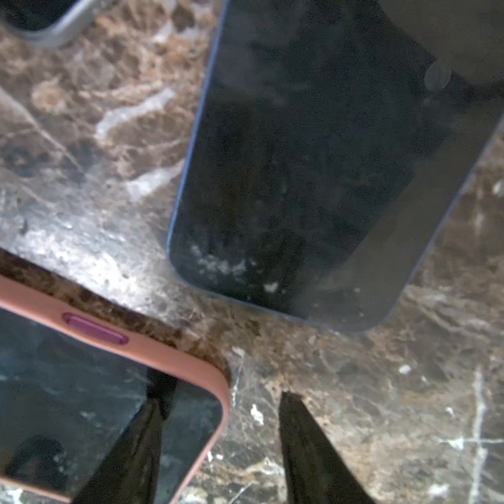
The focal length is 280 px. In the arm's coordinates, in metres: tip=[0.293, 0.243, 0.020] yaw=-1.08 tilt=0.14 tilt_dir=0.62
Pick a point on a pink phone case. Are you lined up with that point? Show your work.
Pink phone case: pixel (85, 331)
Spot straight below the gripper: (218, 409)
Gap right in the picture ≈ -0.040 m
Gap up in the picture ≈ 0.028 m
Picture right, in the arm's axes = (cos(yaw), sin(yaw)) = (cos(-1.08), sin(-1.08)) = (0.471, -0.882)
Picture up, in the arm's axes = (-sin(yaw), cos(yaw)) = (0.882, 0.471)
Move = gap right · picture right + gap up · picture up = -0.040 · (0.471, -0.882) + 0.028 · (0.882, 0.471) = (0.006, 0.048) m
Target = tip + move = (0.293, 0.243) + (0.006, 0.048) = (0.299, 0.291) m
Length of the move = √(0.006² + 0.048²) = 0.048 m
Lined up (within 0.02 m)? 0.048 ≥ 0.02, so no
